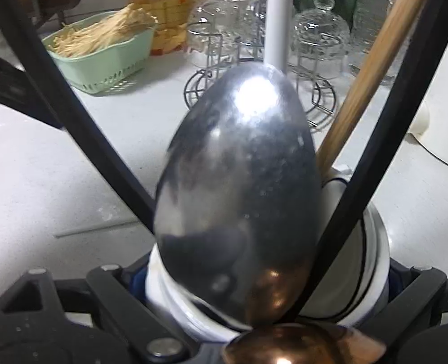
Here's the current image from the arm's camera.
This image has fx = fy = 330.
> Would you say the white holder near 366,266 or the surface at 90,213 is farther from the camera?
The surface at 90,213.
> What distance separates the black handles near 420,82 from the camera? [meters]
~0.054 m.
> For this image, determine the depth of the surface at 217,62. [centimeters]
~36.3 cm.
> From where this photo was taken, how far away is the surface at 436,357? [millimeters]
~46 mm.
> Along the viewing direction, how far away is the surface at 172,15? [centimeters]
~41.3 cm.
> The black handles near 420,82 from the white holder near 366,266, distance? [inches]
~2.2 in.
